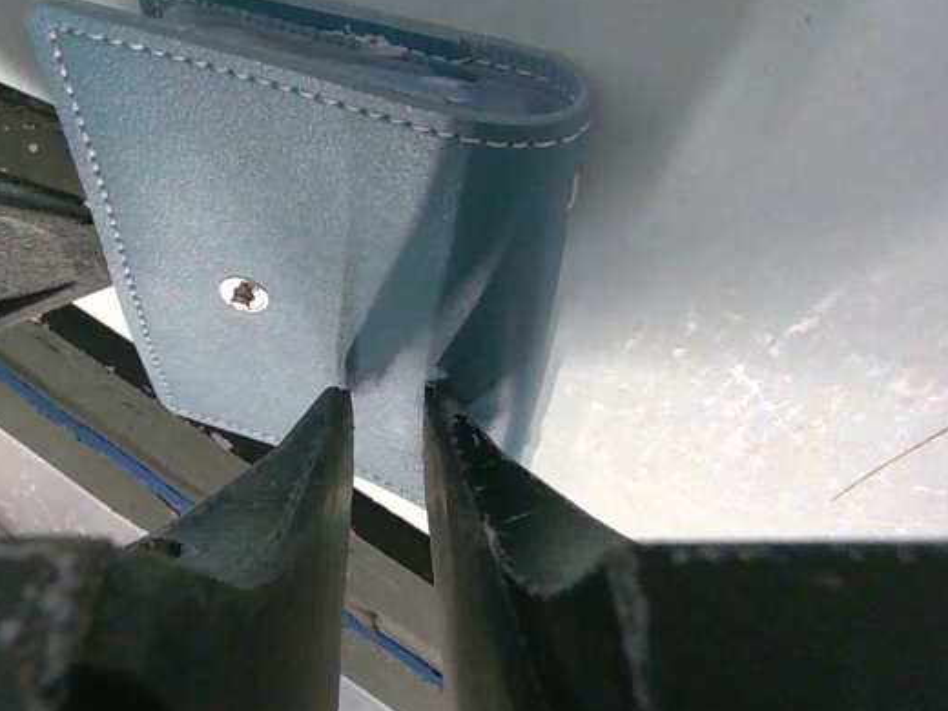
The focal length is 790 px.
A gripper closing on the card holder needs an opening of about three inches.
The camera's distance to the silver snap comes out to five inches.
